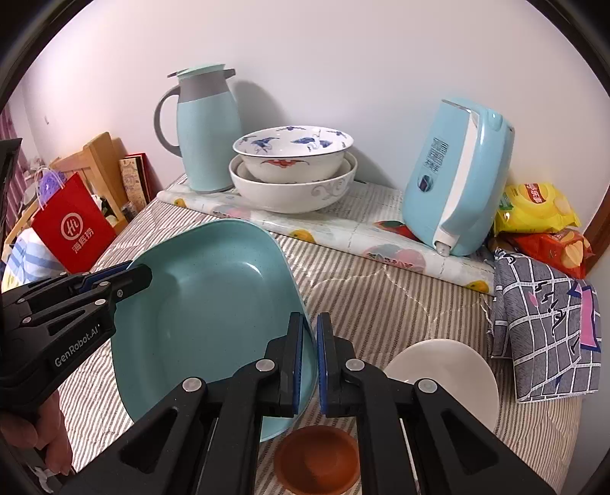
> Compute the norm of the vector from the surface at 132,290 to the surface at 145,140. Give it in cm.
I get 68.8 cm.
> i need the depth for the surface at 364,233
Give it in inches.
I'd say 11.7 in.
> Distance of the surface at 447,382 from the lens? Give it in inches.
I'd say 6.9 in.
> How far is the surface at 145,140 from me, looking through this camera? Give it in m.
Roughly 0.535 m from the viewpoint.
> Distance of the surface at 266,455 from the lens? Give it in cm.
15.9 cm or so.
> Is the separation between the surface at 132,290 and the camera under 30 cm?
yes
